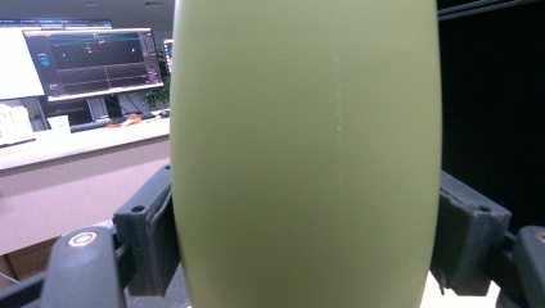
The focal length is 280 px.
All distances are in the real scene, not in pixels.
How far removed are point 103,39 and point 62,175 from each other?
0.802 m

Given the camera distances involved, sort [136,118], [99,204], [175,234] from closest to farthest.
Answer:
[175,234], [99,204], [136,118]

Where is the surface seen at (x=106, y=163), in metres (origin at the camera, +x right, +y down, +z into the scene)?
(-0.771, 0.044, 1.286)

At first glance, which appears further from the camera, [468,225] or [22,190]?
[22,190]

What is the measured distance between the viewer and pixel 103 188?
1307 millimetres

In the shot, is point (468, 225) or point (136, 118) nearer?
point (468, 225)

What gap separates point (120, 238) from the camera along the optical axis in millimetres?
69

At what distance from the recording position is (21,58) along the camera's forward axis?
3240mm

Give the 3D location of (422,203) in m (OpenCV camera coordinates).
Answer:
(0.033, 0.011, 0.060)

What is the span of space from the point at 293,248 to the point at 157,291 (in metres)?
0.042

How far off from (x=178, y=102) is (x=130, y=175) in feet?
4.817

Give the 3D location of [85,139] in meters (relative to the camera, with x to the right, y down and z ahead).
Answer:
(-0.836, -0.067, 1.239)

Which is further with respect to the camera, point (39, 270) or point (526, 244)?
point (39, 270)

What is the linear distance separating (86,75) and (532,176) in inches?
76.75

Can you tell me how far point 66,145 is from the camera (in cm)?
117.7

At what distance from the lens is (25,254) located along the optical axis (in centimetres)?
144.7

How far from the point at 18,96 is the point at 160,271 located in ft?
14.669

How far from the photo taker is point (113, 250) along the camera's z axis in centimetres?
6.1

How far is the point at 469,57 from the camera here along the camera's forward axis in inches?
35.29

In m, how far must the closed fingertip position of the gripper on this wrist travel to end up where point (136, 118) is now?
1.531

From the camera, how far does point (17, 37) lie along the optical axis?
3.180 metres

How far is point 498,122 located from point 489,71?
16.3 centimetres

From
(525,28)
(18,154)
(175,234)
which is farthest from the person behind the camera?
(18,154)

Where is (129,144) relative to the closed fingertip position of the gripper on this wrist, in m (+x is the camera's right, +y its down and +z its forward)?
(-0.690, -0.054, 1.208)

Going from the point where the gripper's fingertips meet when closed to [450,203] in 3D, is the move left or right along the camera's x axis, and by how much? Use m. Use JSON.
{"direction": "right", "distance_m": 0.038}

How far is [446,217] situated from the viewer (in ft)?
0.248

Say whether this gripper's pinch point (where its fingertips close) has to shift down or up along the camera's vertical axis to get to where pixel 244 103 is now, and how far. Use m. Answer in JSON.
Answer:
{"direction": "up", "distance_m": 0.017}
